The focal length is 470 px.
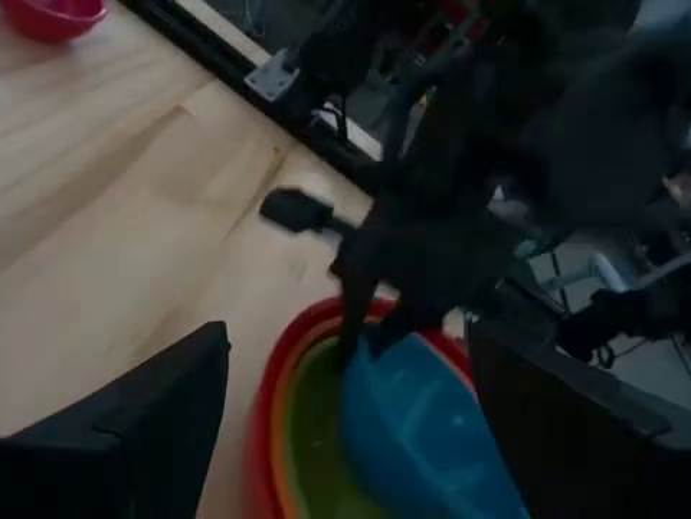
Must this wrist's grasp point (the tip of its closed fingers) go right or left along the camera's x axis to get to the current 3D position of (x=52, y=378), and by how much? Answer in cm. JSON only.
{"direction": "left", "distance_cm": 19.7}

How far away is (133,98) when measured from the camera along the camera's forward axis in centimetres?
51.0

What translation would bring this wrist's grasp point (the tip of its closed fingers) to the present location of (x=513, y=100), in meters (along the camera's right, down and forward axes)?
(0.068, -0.088, 0.093)

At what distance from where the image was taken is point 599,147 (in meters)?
0.190

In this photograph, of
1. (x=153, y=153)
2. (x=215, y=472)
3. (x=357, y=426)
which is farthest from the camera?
(x=153, y=153)

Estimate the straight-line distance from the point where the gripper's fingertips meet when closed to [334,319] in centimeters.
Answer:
22.8

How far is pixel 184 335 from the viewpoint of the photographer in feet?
1.235

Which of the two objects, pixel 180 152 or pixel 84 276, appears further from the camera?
pixel 180 152

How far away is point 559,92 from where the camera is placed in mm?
182

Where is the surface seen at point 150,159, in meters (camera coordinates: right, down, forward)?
(-0.202, -0.104, 0.470)

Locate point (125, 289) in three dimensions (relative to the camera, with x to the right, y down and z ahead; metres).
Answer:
(-0.179, 0.024, 0.366)

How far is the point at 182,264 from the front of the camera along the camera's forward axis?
1.370 ft

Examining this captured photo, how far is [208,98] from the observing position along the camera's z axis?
60.1cm

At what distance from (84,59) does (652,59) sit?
1.747ft

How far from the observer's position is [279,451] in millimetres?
258

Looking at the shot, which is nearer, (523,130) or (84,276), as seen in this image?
(523,130)

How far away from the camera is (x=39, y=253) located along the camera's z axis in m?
0.337

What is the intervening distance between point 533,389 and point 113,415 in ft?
0.225

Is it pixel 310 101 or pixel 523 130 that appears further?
pixel 310 101

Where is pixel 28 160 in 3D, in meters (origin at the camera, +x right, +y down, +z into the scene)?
(-0.271, -0.084, 0.378)

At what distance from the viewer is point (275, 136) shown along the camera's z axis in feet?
2.136

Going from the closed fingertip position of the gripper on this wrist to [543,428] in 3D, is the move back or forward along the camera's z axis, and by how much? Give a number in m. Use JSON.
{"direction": "back", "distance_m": 0.029}

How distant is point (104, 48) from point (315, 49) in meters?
0.256

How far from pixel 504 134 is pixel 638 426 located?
6.53 inches

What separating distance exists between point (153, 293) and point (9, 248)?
0.109 m

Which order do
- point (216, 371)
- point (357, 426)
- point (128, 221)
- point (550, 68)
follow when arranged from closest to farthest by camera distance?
point (216, 371) < point (550, 68) < point (357, 426) < point (128, 221)

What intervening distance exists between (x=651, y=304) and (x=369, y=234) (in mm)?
627
